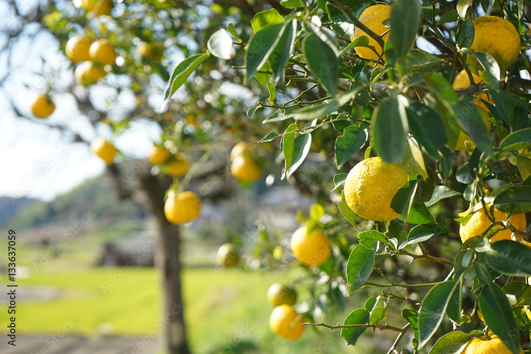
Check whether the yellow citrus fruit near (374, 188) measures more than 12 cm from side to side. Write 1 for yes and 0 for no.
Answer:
0
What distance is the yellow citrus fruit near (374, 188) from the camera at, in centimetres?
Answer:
Around 57.8 cm.
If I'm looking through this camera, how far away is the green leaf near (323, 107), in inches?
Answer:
Around 17.1 in.
